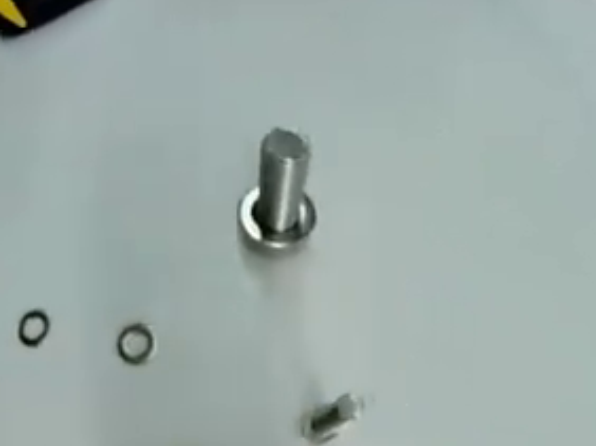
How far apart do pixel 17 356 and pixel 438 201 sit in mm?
236

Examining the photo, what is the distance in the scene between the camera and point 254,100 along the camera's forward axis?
27.4 cm

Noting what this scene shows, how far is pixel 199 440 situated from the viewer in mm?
169

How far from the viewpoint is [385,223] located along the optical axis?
0.772 feet

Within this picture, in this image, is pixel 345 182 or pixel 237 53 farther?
pixel 237 53

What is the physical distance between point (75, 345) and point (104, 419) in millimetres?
39

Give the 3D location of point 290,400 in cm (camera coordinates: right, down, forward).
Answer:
(-0.3, 7.6, 18.2)

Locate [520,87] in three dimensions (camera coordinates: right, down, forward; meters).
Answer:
(0.179, -0.120, 0.324)

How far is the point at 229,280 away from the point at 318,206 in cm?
6.2

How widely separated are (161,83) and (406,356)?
22.1cm

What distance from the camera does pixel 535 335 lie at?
0.698 feet

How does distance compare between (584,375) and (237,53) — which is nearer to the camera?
(584,375)

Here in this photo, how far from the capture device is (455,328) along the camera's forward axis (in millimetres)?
209

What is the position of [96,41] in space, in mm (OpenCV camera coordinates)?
(-146, -150, 303)

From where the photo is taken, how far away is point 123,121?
0.258 metres

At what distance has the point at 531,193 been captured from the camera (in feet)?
0.865

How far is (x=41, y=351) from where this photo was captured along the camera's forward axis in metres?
0.181

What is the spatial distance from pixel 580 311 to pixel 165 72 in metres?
0.296

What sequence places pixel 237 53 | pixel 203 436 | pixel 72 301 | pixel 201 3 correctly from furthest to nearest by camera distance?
pixel 201 3 > pixel 237 53 > pixel 72 301 > pixel 203 436

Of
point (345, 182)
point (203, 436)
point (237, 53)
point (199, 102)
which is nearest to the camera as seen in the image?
point (203, 436)

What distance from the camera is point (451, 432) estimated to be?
0.182 metres

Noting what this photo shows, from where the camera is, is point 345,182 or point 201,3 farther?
point 201,3
